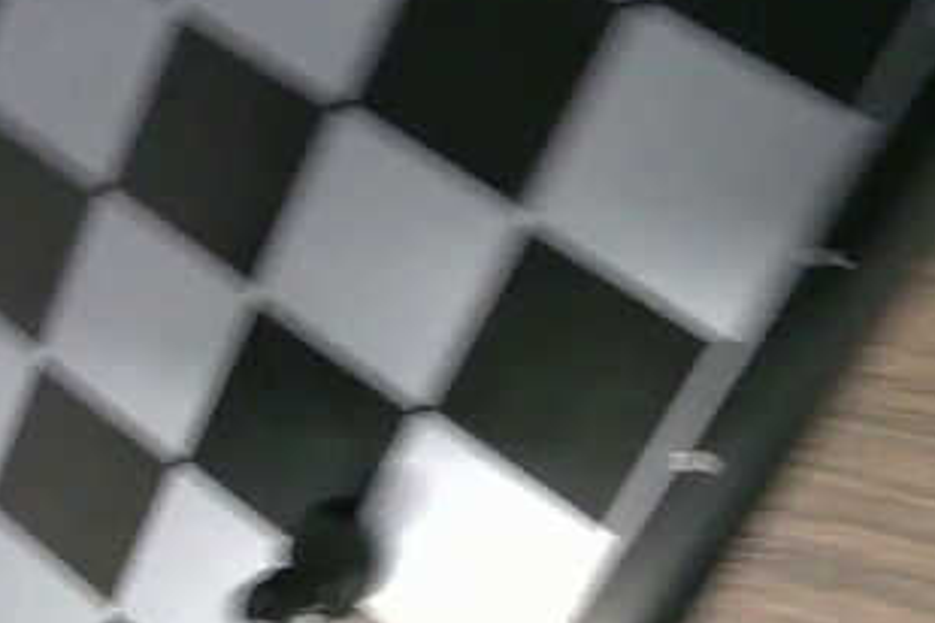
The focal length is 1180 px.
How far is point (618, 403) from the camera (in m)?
0.16
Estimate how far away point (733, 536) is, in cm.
15.5
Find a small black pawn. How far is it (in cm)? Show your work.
Position in the image: (331, 573)
Opposite edges: (290, 555), (357, 607)
Size in the image = √((357 − 290)² + (607 − 555)²) = 85 px
Physical size ≈ 1.3 cm
Distance = focal length × physical size / size in the image = 1180 × 1.3 / 85 = 18.0 cm
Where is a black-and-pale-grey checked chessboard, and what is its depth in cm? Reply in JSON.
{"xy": [288, 52], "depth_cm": 17.0}
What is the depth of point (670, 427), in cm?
15.5
